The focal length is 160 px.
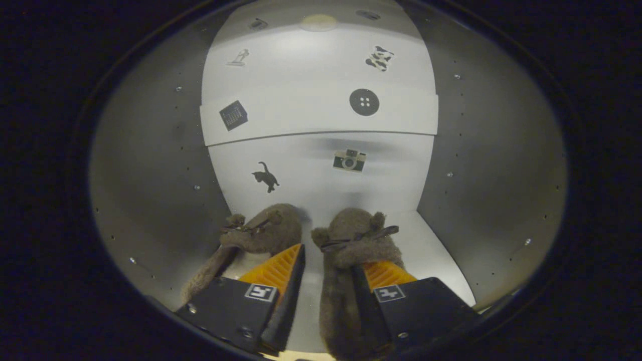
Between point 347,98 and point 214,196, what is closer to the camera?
point 347,98

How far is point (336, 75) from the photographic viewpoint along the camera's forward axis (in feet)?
0.489

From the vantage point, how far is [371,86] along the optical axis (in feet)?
0.514

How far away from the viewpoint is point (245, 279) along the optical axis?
0.248 feet

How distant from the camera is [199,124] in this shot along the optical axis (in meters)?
0.154

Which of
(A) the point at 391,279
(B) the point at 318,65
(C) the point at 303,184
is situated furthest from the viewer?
(C) the point at 303,184

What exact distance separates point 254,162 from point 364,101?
0.166 m

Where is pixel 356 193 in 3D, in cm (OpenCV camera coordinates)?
(4.4, 1.8, 23.2)

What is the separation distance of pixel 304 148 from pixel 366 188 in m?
0.109

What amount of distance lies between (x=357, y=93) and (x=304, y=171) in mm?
133

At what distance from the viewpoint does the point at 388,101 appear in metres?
0.165

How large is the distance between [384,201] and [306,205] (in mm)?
123

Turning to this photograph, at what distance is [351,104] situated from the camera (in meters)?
0.168

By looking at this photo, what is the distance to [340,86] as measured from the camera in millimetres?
157

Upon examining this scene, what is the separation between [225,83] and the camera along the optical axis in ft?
0.458

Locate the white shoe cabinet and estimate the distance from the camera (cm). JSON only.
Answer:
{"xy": [441, 250], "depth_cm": 17.3}

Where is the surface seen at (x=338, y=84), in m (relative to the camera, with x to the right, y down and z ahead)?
(0.015, -0.131, 0.155)

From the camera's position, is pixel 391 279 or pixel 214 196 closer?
pixel 391 279
